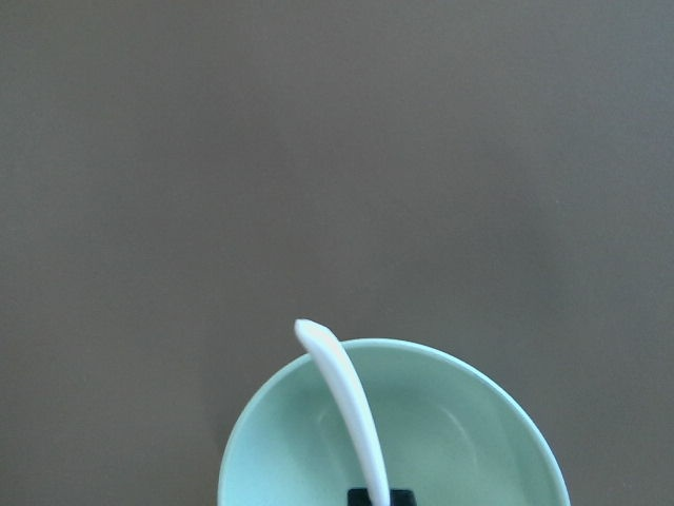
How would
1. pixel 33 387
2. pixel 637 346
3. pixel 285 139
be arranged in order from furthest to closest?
pixel 33 387 → pixel 285 139 → pixel 637 346

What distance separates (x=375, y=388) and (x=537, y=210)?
0.360 ft

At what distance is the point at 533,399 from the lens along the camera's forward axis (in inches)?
8.67

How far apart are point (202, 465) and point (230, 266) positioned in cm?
10.7

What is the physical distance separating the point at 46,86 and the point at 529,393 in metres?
0.314

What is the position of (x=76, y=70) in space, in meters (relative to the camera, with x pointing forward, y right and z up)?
(0.285, -0.153, 0.106)

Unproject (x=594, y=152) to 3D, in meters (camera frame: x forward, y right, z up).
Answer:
(0.217, 0.114, 0.044)

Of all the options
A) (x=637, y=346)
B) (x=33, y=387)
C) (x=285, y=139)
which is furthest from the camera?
(x=33, y=387)

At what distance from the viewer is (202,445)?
0.259 m

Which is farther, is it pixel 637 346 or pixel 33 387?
pixel 33 387

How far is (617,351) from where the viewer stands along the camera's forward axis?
0.698 feet

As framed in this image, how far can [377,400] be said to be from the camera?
0.225m

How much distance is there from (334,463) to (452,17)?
0.218 metres

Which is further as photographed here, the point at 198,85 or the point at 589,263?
the point at 198,85

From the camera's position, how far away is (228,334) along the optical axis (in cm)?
25.7

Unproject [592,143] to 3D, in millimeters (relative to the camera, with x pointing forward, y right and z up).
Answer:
(218, 114, 48)

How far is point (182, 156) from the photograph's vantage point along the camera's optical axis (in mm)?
266

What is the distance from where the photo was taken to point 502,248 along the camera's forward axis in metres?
0.225

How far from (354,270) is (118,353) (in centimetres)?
14.3

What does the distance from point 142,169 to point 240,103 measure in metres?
0.067

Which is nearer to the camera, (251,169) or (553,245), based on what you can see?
(553,245)

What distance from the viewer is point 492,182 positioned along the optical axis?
22.7 centimetres

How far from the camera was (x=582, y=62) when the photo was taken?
220 millimetres
